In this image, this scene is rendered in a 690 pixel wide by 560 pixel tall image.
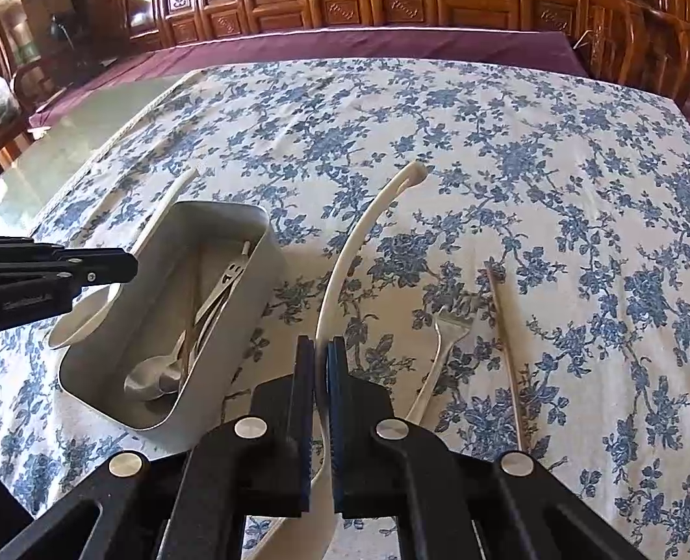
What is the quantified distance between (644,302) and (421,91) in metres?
0.42

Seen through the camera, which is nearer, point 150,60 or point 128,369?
point 128,369

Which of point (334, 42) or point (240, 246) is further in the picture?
point (334, 42)

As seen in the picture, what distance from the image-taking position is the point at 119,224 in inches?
17.26

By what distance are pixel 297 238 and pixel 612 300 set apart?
29.5 cm

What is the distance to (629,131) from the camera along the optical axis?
430 mm

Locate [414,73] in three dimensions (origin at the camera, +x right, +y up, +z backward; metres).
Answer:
(0.118, 0.336, -0.586)

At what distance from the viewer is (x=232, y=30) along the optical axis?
1290 millimetres

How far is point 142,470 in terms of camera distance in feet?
0.21

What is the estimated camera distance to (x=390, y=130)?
47.9 cm

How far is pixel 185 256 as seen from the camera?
1.253 feet

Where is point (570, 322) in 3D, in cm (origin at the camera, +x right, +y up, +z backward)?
(17.9, -3.6, -28.2)

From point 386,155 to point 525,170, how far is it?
0.16m

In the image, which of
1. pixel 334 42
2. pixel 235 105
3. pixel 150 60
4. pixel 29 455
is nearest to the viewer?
pixel 29 455

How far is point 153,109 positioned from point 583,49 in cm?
108.4

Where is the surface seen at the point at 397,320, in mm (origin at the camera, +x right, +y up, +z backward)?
(41, -32, -308)

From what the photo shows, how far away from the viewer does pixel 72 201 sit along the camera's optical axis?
0.50 m

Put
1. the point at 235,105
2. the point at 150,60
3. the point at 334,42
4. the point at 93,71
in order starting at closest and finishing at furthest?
the point at 235,105
the point at 334,42
the point at 150,60
the point at 93,71

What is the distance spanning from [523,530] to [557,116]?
554mm

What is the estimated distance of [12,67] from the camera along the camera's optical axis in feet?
3.87

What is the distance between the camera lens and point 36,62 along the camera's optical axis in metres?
1.20

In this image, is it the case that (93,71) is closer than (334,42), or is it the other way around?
(334,42)

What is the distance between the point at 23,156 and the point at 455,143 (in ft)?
3.08
